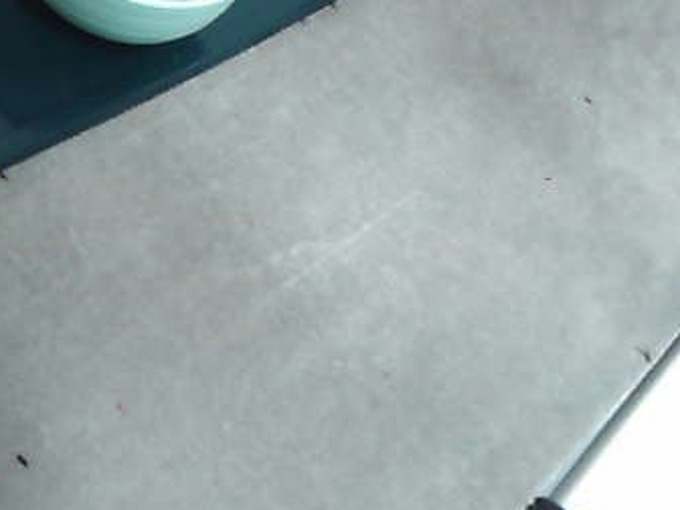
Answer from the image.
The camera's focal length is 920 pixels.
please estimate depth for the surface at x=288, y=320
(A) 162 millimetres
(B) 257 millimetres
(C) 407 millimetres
(C)
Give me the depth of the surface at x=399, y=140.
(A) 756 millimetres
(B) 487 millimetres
(B)
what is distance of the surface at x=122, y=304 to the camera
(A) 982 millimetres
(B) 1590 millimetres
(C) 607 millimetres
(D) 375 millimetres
(D)
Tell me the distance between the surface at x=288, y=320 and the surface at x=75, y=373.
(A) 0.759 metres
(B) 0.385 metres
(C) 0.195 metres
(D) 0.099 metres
(D)
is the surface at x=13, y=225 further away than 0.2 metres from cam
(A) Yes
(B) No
(A)
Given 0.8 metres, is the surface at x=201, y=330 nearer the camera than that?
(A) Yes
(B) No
(A)
